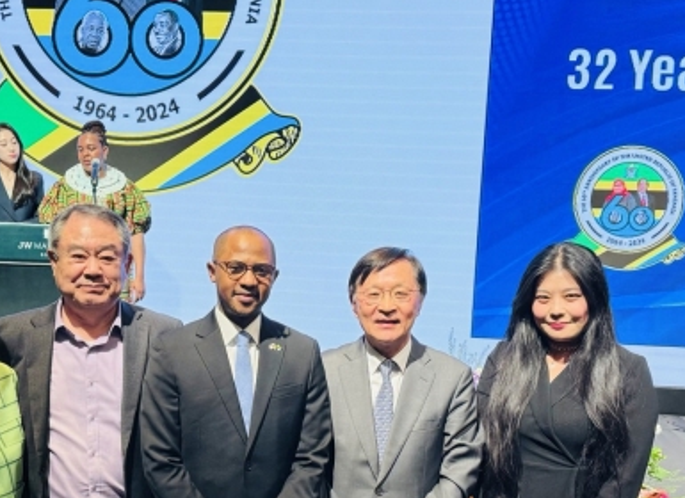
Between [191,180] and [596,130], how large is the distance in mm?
2130

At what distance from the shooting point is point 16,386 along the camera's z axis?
5.70 ft

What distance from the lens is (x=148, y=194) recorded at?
14.8 ft

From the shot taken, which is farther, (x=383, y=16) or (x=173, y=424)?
(x=383, y=16)

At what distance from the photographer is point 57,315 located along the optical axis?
1.81 metres

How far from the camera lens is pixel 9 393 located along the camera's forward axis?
1710mm

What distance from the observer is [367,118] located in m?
4.42

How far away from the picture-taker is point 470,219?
4453 millimetres

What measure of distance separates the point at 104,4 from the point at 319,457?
3.33 meters

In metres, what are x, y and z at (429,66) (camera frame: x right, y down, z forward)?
(0.45, -0.94, 4.41)

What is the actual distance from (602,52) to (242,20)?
1852mm

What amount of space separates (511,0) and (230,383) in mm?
3203

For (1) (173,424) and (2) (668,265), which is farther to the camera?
(2) (668,265)

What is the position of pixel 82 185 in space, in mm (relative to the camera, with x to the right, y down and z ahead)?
(-1335, -325, 4212)

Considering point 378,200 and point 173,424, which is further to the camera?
point 378,200

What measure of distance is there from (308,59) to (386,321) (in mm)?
2820

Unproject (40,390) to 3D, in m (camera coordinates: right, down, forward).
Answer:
(-0.65, 0.30, 1.74)

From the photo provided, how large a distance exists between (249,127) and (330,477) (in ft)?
9.34

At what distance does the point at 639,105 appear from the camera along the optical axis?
444cm

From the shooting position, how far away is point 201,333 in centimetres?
182

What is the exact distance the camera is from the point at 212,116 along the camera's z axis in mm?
4436
